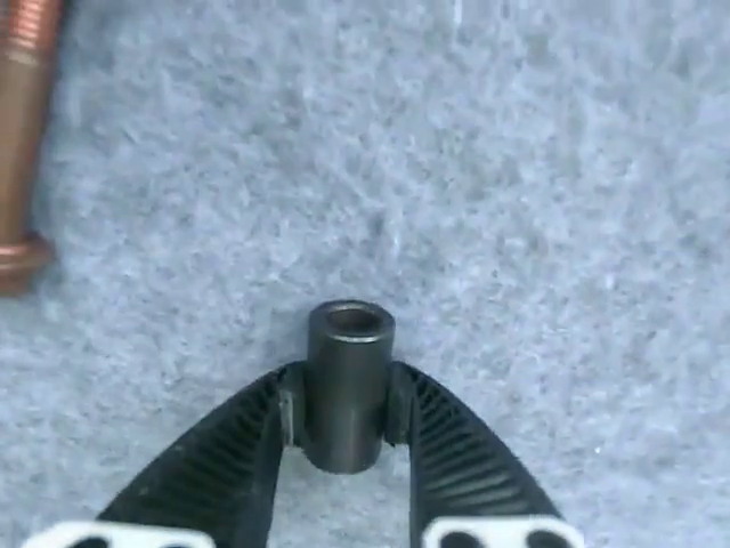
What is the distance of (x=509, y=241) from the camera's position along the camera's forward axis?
4.19 inches

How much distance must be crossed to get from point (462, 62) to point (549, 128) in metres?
0.021

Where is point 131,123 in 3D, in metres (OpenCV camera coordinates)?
(-0.042, -0.026, 0.098)

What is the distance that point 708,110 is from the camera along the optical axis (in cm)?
9.5

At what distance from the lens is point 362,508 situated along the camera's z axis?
13.9 centimetres

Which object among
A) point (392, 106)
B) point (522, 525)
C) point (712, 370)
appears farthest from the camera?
point (712, 370)

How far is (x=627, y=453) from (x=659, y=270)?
5.0cm

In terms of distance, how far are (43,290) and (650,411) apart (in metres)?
0.141

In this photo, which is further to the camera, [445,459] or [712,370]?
[712,370]

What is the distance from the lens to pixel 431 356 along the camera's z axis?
11.9 centimetres

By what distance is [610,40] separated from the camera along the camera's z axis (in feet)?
0.297

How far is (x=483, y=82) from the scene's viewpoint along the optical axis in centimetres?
9.4

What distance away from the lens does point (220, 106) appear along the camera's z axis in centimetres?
9.6

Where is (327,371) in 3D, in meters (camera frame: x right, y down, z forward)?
(-0.006, 0.021, 0.103)

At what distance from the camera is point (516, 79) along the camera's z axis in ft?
0.306

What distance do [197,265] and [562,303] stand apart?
0.078 metres

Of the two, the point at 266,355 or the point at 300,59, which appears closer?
the point at 300,59

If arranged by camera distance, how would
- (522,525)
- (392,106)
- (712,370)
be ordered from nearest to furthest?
(522,525) → (392,106) → (712,370)

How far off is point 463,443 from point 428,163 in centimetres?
5.2

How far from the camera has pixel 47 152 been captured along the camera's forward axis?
0.328ft

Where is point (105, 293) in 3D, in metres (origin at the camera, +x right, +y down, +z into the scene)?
(-0.054, 0.006, 0.113)

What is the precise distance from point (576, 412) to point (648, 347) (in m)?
0.022

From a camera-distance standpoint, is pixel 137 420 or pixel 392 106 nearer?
pixel 392 106
